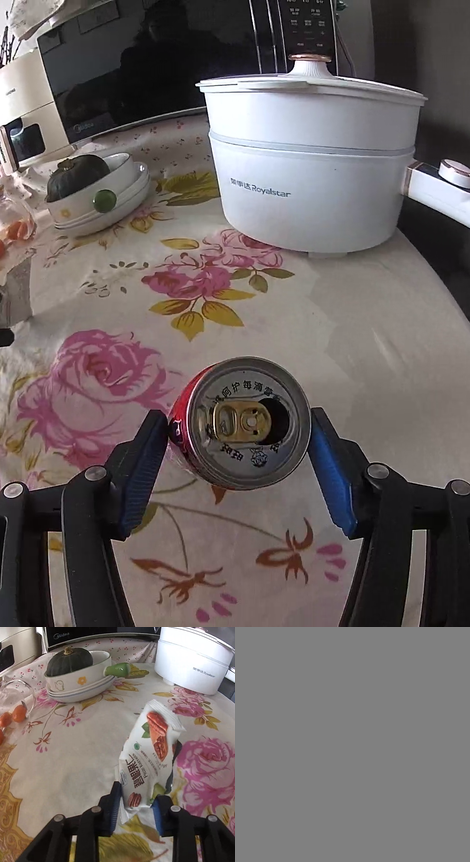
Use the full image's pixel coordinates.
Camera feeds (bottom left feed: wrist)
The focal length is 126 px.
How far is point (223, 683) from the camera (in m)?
0.40
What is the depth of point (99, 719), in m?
0.20
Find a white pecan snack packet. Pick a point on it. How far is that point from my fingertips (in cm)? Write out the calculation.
Where the fingertips would meet: at (135, 787), depth ≈ 13.1 cm
White pecan snack packet: at (151, 756), depth ≈ 10.5 cm
Forward = object depth − fingertip depth = 10.5 − 13.1 = -2.6 cm
Right of the fingertips ≈ 1.4 cm
Down from the fingertips ≈ -3.3 cm
Straight-line distance = √(forward² + right² + down²) = √((-2.6)² + 1.4² + (-3.3)²) = 4.4 cm
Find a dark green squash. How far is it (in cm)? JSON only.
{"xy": [69, 661], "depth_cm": 15.6}
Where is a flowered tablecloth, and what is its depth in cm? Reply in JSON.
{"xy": [69, 756], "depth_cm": 15.9}
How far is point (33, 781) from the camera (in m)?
0.13
